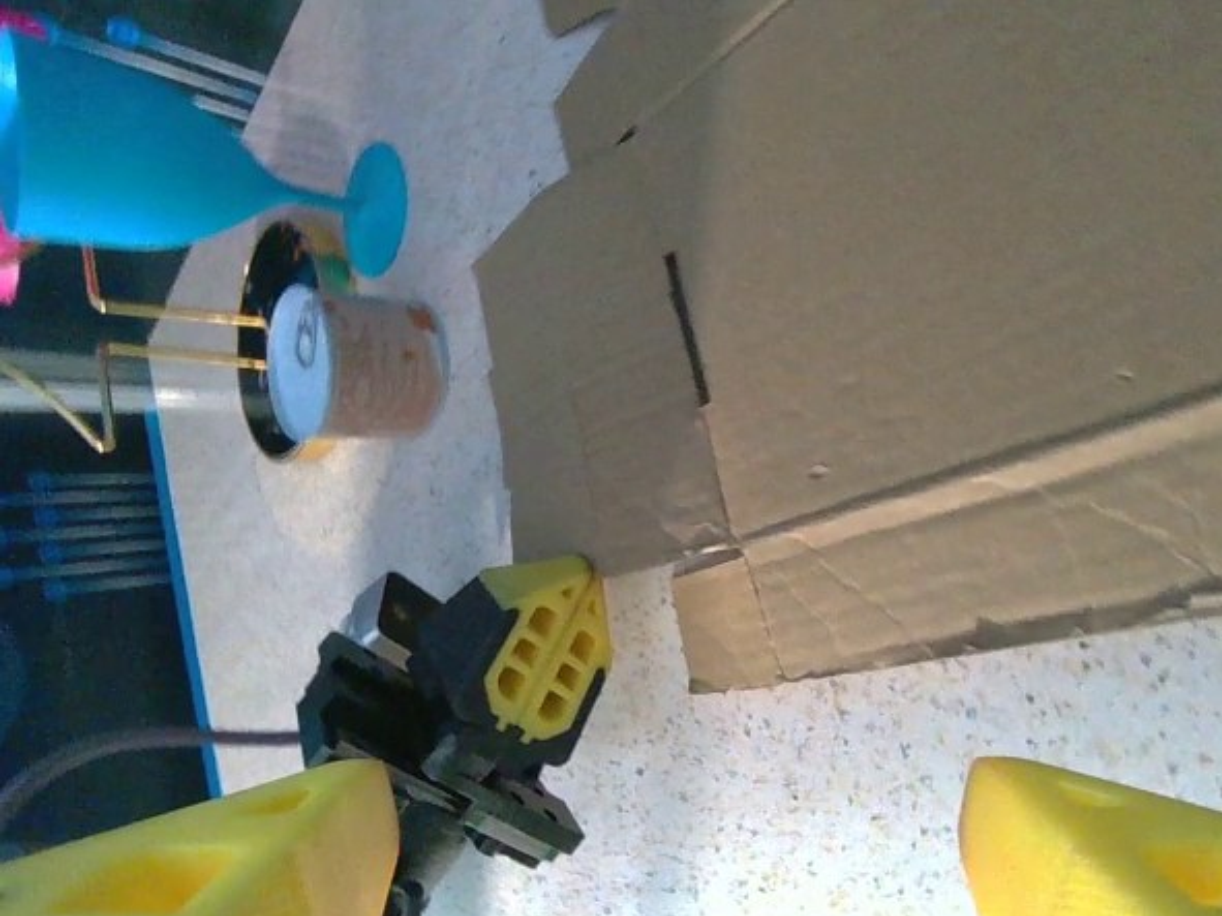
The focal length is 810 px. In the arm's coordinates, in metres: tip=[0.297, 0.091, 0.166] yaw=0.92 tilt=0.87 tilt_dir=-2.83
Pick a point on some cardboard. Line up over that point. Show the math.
Cardboard: at (902, 321)
Going straight down, the gripper lands at: (1101, 630)
Error right in the image ≈ -0.049 m
Error up in the image ≈ 0.084 m
Image right, in the arm's axes = (cos(yaw), sin(yaw)) = (cos(0.92), sin(0.92)) = (0.606, 0.796)
Image up, in the arm's axes = (-sin(yaw), cos(yaw)) = (-0.796, 0.606)
Move = error right × image right + error up × image up = -0.049 × (0.606, 0.796) + 0.084 × (-0.796, 0.606) = (-0.097, 0.012) m
Target = tip + move = (0.297, 0.091) + (-0.097, 0.012) = (0.200, 0.103) m
Length of the move = √((-0.097)² + 0.012²) = 0.098 m
Lined up already (within 0.02 m)? 0.098 ≥ 0.02, so no
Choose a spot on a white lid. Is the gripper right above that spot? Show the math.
White lid: at (296, 342)
Going straight down, the gripper lands at: (1101, 630)
Error right in the image ≈ -0.346 m
Error up in the image ≈ 0.114 m
Image right, in the arm's axes = (cos(yaw), sin(yaw)) = (cos(0.92), sin(0.92)) = (0.606, 0.796)
Image up, in the arm's axes = (-sin(yaw), cos(yaw)) = (-0.796, 0.606)
Move = error right × image right + error up × image up = -0.346 × (0.606, 0.796) + 0.114 × (-0.796, 0.606) = (-0.300, -0.206) m
Target = tip + move = (0.297, 0.091) + (-0.300, -0.206) = (-0.003, -0.115) m
Length of the move = √((-0.300)² + (-0.206)²) = 0.364 m
Lined up (within 0.02 m)? 0.364 ≥ 0.02, so no
